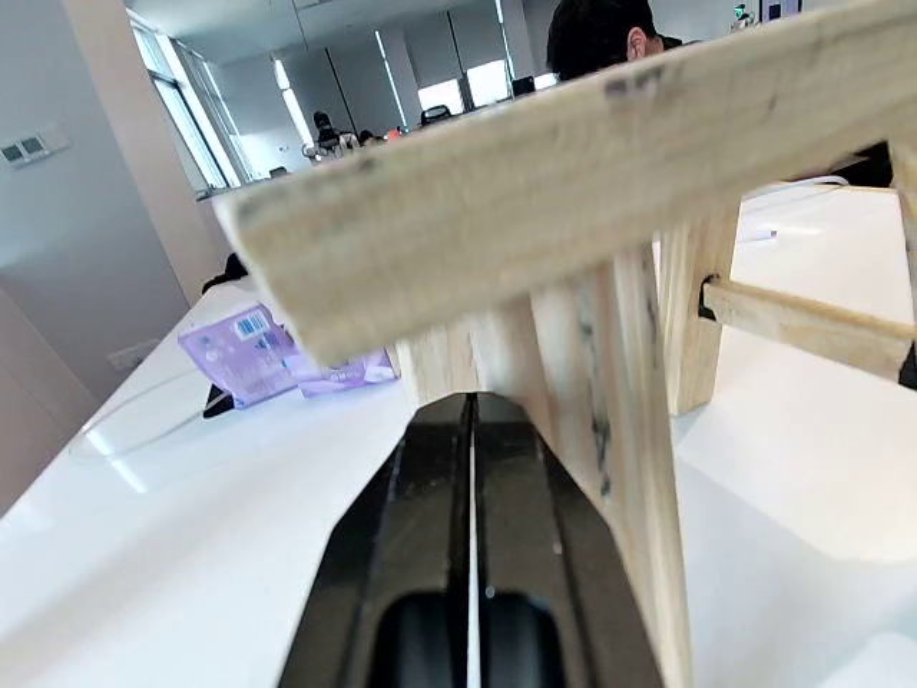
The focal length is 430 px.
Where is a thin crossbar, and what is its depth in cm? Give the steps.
Location: (804, 321)
Edge pixels: (800, 349), (812, 300)
Size in pixels = sqrt((812 - 800)^2 + (349 - 300)^2) = 50 px
Actual size: about 2.1 cm
Depth = focal length * actual size / size in pixels = 430 * 2.1 / 50 = 18.1 cm
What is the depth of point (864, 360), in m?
0.163
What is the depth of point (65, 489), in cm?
48.7
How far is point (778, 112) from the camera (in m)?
0.080
